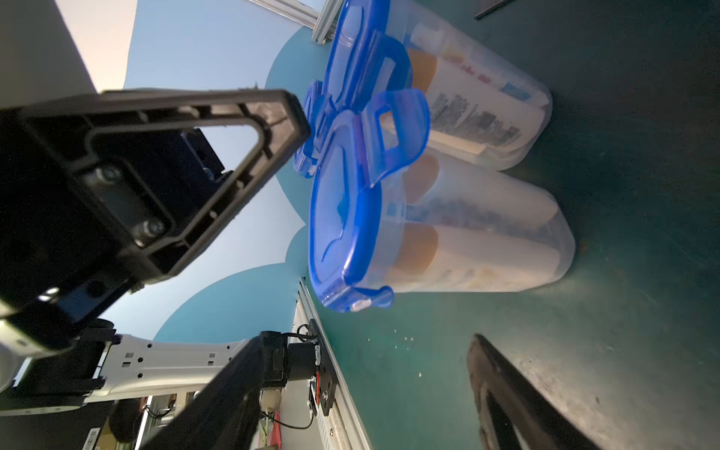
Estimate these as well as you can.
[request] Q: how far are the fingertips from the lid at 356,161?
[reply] 6.8 cm
